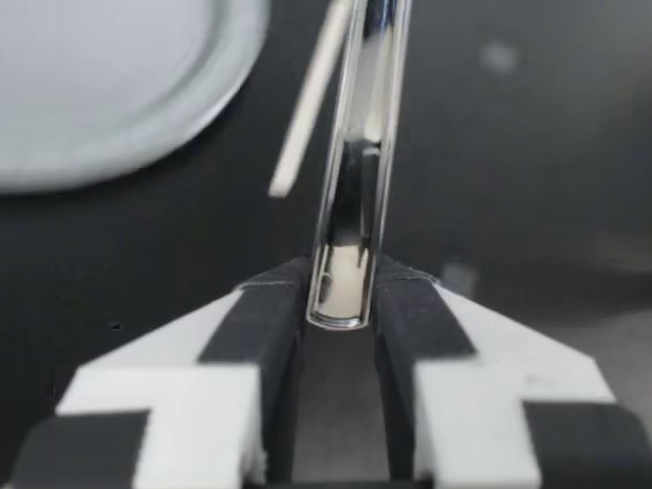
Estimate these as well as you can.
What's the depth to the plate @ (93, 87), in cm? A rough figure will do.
Around 32 cm.

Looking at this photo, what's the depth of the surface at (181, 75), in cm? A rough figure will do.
Looks like 33 cm.

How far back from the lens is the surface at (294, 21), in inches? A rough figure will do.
The camera is 15 in from the surface at (294, 21).

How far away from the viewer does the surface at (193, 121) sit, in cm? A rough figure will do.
32 cm from the camera.

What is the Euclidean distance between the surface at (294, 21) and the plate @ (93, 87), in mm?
Roughly 121 mm in a straight line.

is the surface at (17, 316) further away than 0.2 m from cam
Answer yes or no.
yes

